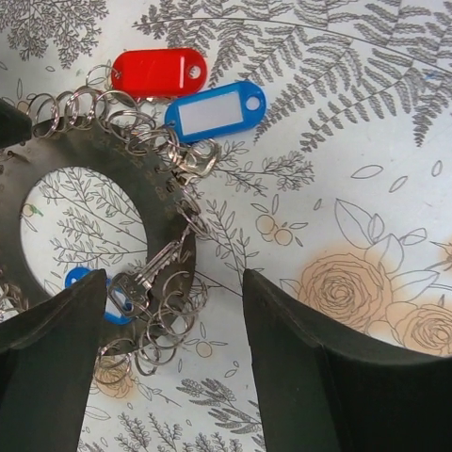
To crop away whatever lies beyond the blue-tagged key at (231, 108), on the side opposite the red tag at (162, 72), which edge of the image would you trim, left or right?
right
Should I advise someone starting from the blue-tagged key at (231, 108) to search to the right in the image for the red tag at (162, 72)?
no
